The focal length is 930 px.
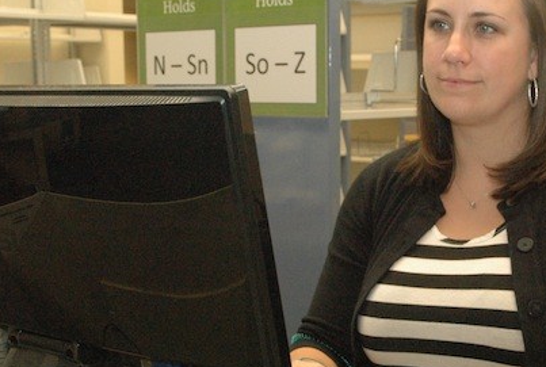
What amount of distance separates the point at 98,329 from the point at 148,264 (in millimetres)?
111

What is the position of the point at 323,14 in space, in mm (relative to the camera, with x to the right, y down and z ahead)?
(120, -405, 2231)

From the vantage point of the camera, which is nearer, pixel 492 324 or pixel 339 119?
pixel 492 324

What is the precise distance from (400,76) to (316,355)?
5.68 ft

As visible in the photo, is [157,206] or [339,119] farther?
[339,119]

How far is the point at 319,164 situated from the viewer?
2.32m

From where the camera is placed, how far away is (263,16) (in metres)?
2.37

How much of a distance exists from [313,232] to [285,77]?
15.6 inches

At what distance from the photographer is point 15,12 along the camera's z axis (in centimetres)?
362

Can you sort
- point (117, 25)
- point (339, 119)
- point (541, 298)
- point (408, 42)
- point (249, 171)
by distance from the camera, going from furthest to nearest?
point (117, 25), point (408, 42), point (339, 119), point (541, 298), point (249, 171)

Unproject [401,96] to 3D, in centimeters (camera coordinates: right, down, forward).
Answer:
(39, -26, 281)

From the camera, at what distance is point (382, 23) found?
20.0 ft

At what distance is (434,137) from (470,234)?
7.3 inches

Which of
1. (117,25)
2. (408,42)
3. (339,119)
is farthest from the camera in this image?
(117,25)

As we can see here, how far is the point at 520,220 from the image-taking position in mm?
1342

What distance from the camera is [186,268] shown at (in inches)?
31.2

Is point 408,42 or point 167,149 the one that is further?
point 408,42

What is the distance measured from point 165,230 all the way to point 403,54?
2298 millimetres

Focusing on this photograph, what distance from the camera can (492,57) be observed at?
4.32 feet

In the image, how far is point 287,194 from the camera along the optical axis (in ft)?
7.87

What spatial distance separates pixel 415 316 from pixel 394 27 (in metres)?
4.81

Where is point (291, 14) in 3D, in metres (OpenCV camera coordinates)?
(0.05, -0.42, 2.31)

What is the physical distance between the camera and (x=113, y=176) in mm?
802
